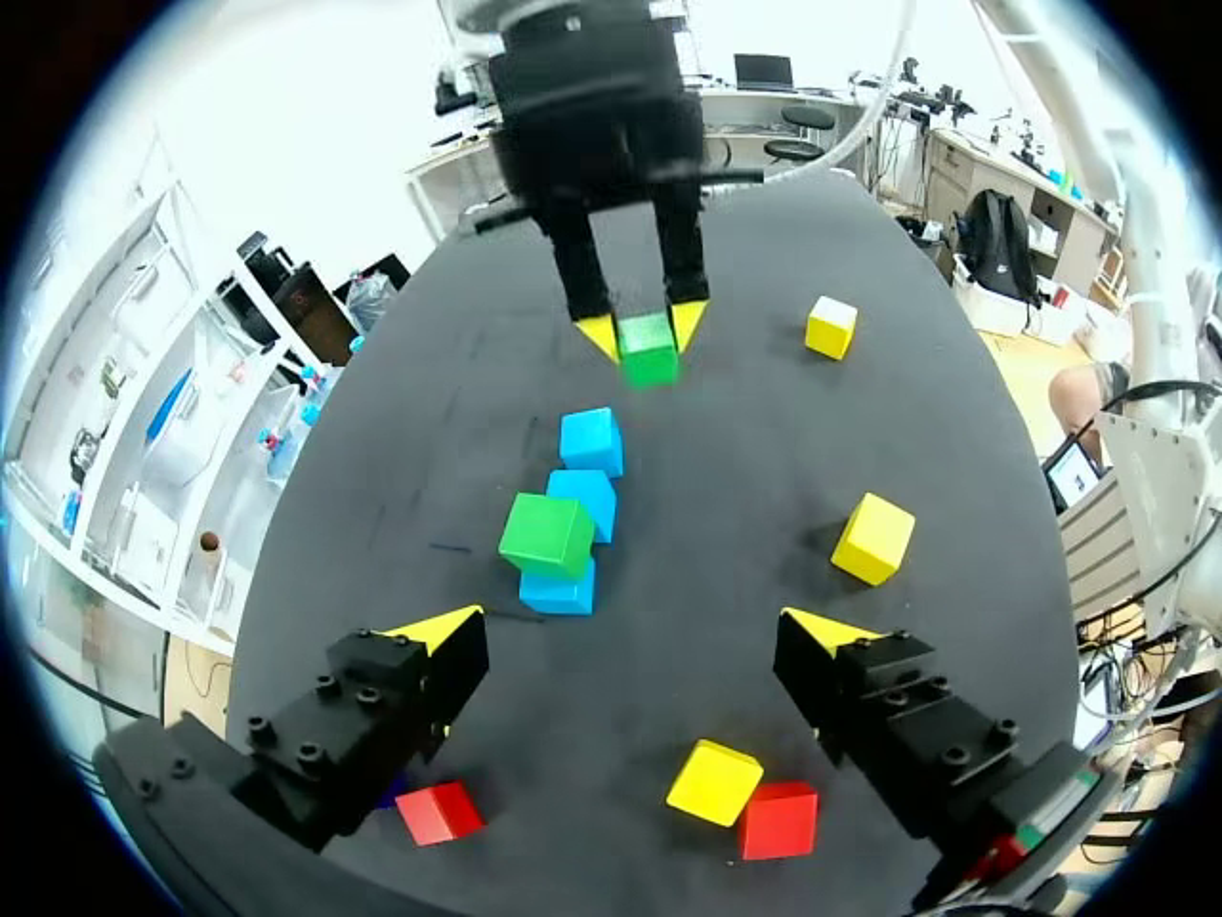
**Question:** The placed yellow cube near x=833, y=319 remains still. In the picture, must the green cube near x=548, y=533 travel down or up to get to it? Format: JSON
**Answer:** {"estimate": "up"}

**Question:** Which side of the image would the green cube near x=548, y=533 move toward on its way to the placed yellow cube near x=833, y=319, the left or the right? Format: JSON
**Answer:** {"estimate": "right"}

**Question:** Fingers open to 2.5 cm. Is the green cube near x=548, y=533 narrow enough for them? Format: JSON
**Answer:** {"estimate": false}

